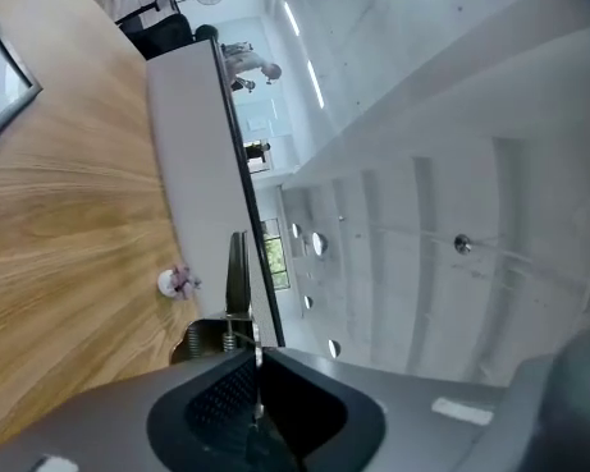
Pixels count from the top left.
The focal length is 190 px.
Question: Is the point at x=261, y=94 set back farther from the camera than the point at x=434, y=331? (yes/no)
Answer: yes

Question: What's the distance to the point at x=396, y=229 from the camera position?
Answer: 384 centimetres

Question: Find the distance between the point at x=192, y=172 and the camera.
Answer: 53 centimetres

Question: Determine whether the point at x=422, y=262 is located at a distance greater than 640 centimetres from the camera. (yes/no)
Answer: no

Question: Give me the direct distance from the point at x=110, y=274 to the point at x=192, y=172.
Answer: 40 centimetres

